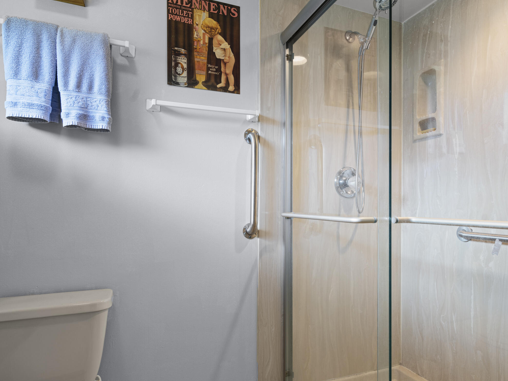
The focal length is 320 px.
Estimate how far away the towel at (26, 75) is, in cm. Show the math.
Endpoints: (30, 20), (27, 121)
Real span ≈ 36.8 cm
Apparent span = sqrt((30 - 27)^2 + (121 - 20)^2) = 101 px
Depth = focal length * real span / apparent span = 320 * 36.8 / 101 = 116.6 cm
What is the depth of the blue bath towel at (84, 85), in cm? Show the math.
Endpoints: (83, 31), (85, 130)
Real span ≈ 37.9 cm
Apparent span = sqrt((85 - 83)^2 + (130 - 31)^2) = 99 px
Depth = focal length * real span / apparent span = 320 * 37.9 / 99 = 122.5 cm
